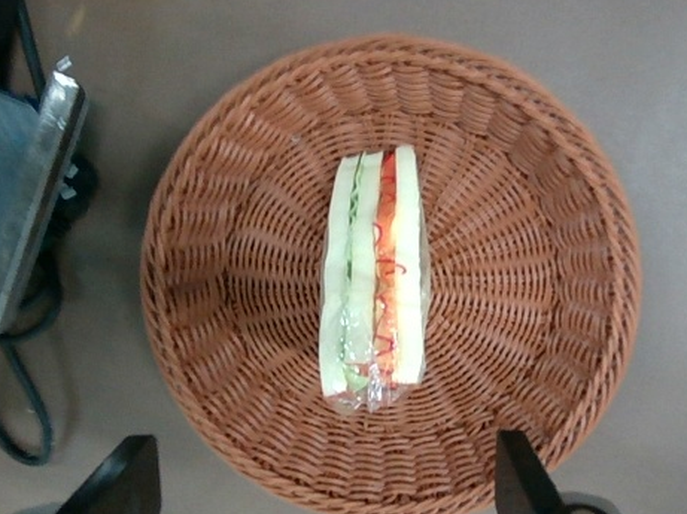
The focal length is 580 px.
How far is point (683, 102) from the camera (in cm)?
36.2
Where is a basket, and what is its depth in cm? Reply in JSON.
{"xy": [221, 291], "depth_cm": 38.6}
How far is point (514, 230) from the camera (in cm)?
36.8
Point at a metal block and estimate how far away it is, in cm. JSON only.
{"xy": [12, 209], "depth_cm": 31.5}
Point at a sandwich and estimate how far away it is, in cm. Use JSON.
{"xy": [376, 288], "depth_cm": 29.1}
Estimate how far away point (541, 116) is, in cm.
31.3
